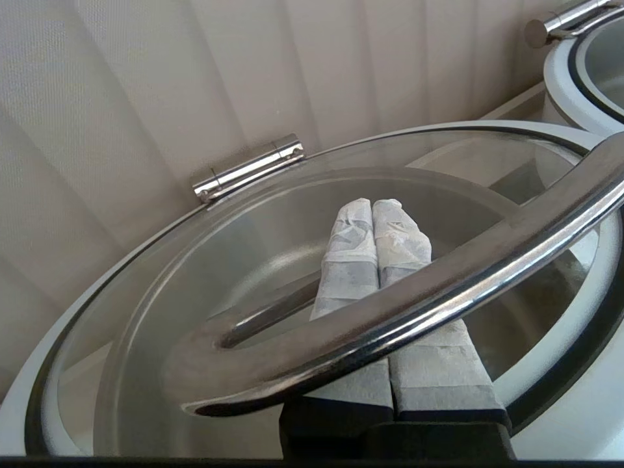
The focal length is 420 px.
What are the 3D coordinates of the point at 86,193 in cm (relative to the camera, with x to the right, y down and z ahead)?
(-20.0, -3.6, 38.5)

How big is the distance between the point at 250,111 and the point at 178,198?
4.40 inches

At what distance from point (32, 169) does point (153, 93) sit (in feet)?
0.378

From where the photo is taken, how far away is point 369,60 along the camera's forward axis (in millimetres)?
447

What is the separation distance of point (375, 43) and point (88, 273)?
371 mm

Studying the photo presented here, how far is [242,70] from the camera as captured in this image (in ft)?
1.291

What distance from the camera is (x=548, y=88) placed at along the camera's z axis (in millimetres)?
404

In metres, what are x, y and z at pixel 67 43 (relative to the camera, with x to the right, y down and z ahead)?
(-0.181, -0.141, 0.325)

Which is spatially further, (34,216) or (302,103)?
(302,103)

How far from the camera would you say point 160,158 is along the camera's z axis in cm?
40.1

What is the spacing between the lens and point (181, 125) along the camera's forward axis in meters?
0.394

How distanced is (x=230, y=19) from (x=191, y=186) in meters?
0.158

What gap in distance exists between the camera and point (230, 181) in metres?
0.405

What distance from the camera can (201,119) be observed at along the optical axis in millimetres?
400

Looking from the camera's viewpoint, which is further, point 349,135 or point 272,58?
point 349,135

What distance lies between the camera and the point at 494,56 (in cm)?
52.4

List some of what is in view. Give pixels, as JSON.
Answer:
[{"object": "steel handle", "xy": [440, 292]}]
